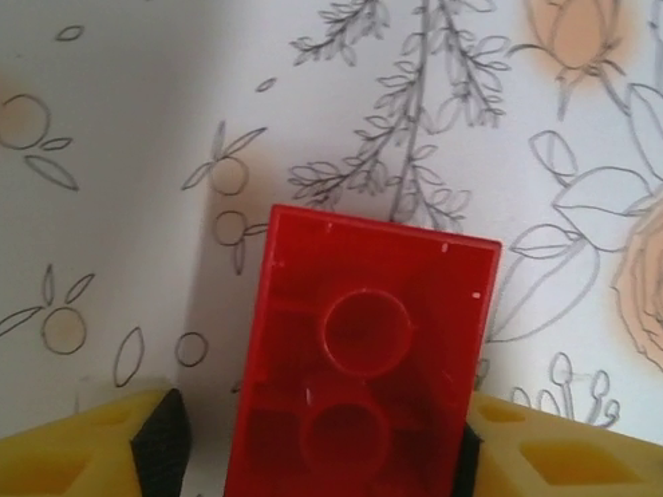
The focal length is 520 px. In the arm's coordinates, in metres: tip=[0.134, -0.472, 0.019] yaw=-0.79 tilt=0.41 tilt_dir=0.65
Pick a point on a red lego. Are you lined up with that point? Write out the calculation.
Red lego: at (359, 383)
Where the gripper would land: (306, 414)
Offset right in the picture ≈ 0.006 m
Offset up in the picture ≈ 0.012 m
Picture right, in the arm's axes = (cos(yaw), sin(yaw)) = (cos(-0.79), sin(-0.79)) = (0.704, -0.710)
Picture up, in the arm's axes = (-sin(yaw), cos(yaw)) = (0.710, 0.704)
Move = offset right · picture right + offset up · picture up = 0.006 · (0.704, -0.710) + 0.012 · (0.710, 0.704) = (0.013, 0.004) m
Goal = tip + move = (0.134, -0.472) + (0.013, 0.004) = (0.147, -0.468) m
Distance to move = √(0.013² + 0.004²) = 0.014 m
Lined up (within 0.02 m)? 0.014 < 0.02, so yes
